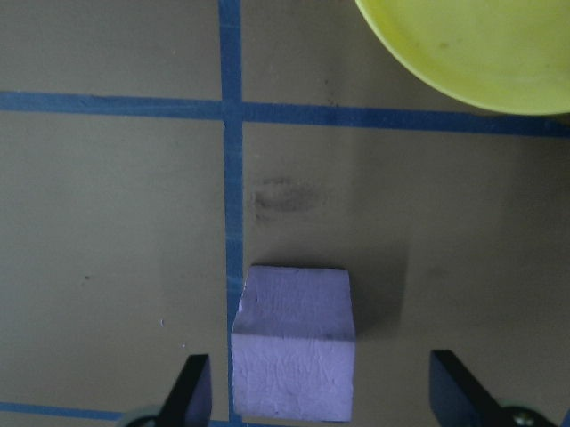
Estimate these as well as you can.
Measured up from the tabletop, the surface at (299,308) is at 3.9 cm.
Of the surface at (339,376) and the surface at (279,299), the surface at (339,376) is higher.
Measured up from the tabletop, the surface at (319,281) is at 1.5 cm.
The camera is 20.5 cm above the tabletop.
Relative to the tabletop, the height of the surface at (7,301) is 0.0 cm.
